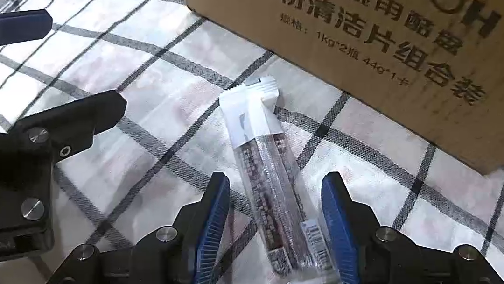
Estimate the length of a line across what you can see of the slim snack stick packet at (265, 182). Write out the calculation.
Actual size: about 2.6 cm
Edge pixels: (246, 189), (298, 173)
Apparent size = sqrt((298 - 246)^2 + (189 - 173)^2) = 54 px
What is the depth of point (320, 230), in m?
0.118
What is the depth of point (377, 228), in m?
0.083
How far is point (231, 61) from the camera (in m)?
0.177
